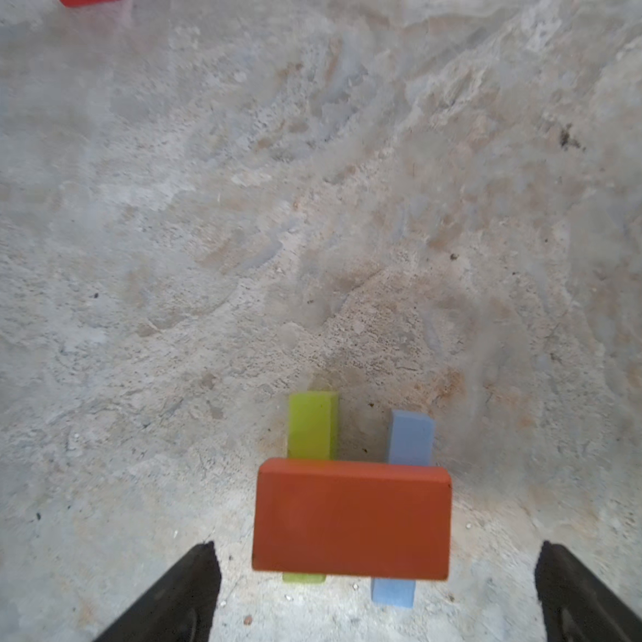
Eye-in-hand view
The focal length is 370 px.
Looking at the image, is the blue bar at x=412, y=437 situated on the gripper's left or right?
right
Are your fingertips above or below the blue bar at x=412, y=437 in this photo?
below
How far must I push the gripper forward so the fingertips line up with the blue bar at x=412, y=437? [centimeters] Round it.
approximately 4 cm
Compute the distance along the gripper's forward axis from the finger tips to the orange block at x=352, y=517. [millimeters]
approximately 17 mm
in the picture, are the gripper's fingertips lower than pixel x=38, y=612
no
